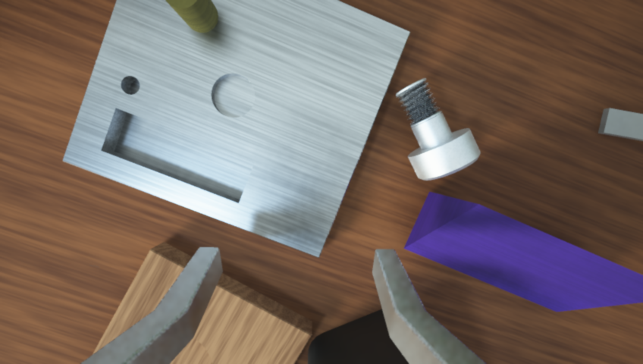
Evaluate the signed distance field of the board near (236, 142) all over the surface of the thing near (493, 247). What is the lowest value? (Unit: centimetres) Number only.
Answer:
4.5
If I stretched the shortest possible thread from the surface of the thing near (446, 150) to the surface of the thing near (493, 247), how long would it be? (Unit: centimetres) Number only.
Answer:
1.1
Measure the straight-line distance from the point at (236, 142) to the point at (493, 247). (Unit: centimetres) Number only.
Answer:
13.3
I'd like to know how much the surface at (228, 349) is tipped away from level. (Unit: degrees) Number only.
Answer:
0
